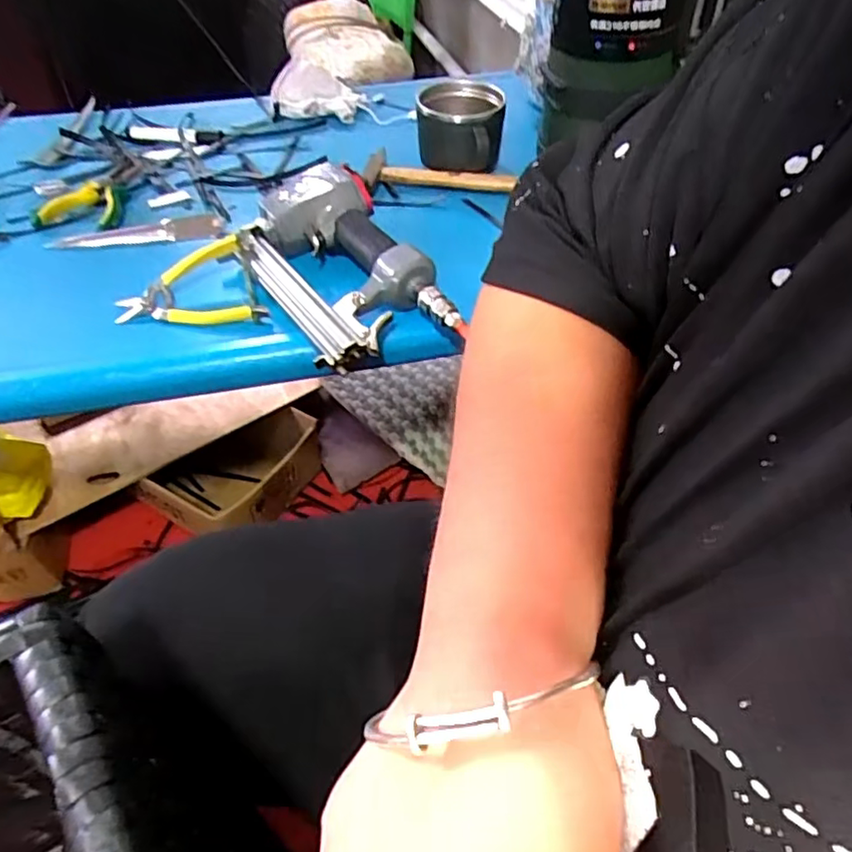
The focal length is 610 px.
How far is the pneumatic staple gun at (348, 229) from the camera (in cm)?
57.3
